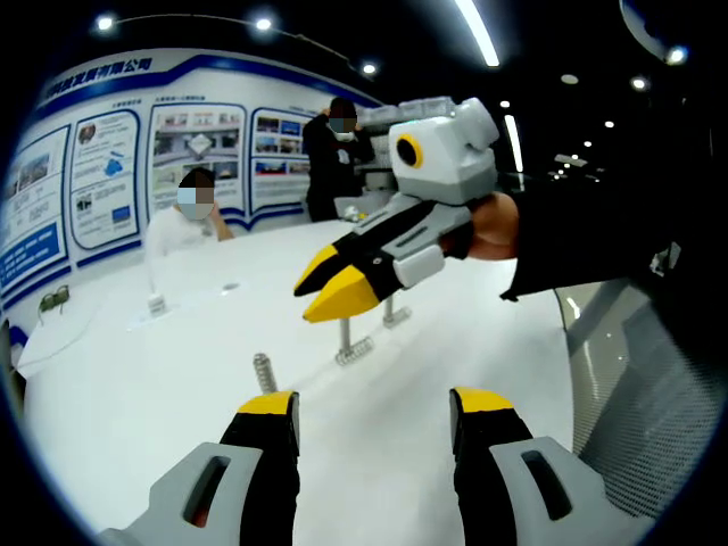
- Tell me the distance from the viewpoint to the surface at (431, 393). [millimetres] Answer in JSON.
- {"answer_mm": 216}
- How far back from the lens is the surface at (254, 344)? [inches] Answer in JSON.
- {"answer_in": 11.0}
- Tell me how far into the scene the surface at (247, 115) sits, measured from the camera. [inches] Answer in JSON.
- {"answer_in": 66.0}
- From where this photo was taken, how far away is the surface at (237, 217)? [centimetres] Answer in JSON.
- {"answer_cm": 198.4}
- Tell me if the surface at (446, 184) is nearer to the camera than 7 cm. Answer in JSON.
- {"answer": false}
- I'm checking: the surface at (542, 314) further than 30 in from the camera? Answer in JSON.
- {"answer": false}
